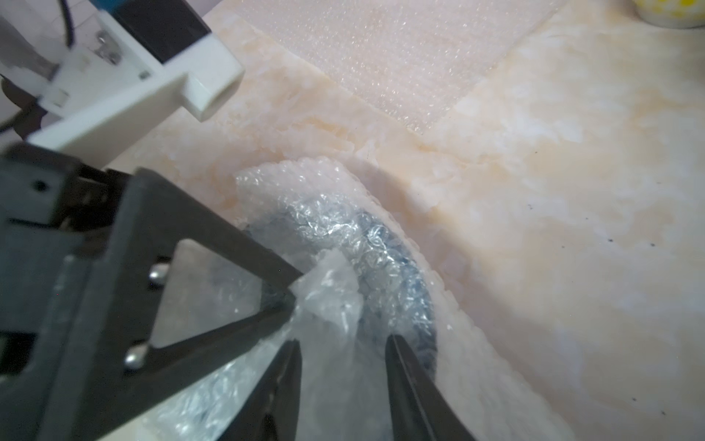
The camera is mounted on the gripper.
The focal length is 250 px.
| the silver bolt at (136, 355) L/R | Left. |
